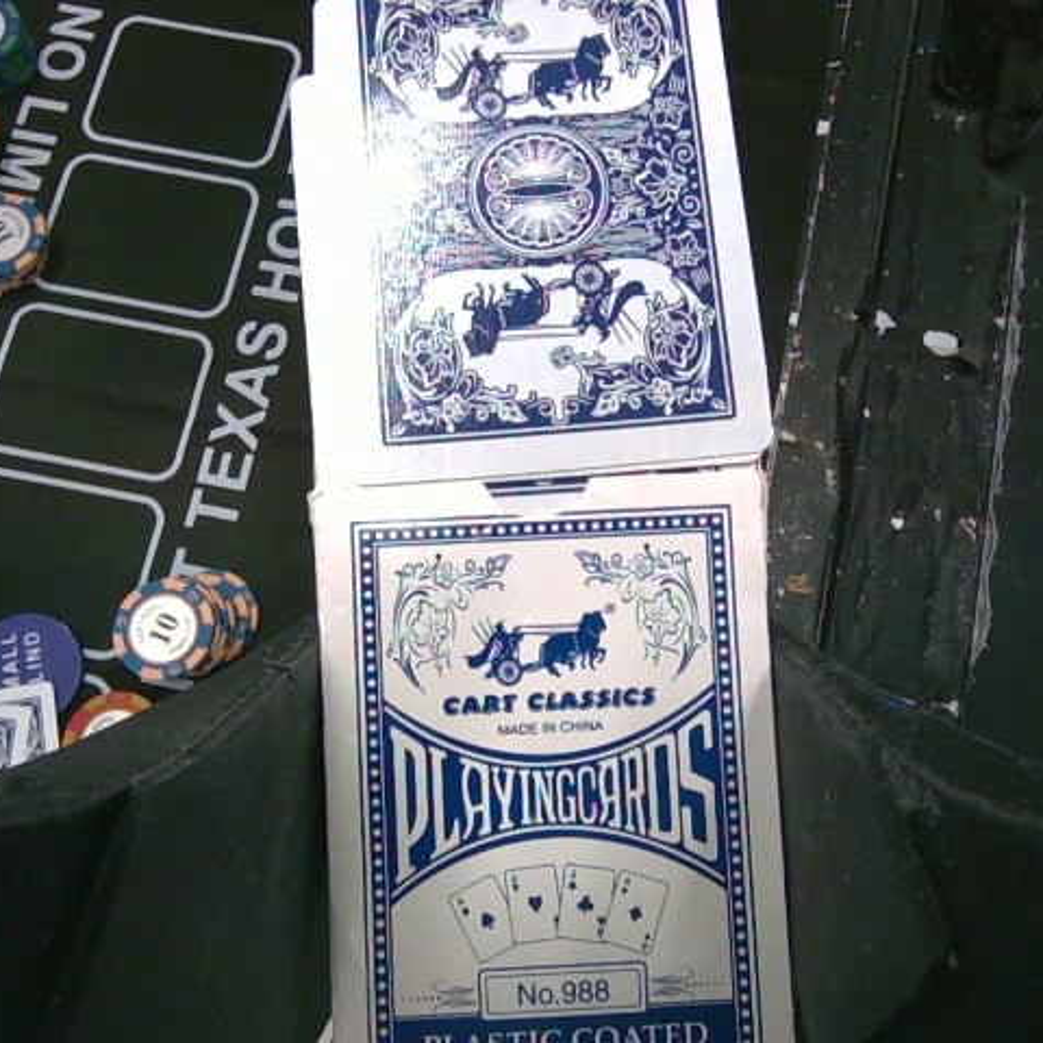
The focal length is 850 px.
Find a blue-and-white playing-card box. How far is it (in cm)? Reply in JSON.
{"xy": [555, 765], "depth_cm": 11.7}
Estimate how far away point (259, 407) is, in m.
0.38
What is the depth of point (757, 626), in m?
0.12
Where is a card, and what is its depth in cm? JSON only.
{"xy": [587, 885], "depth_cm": 11.5}
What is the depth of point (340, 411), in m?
0.12
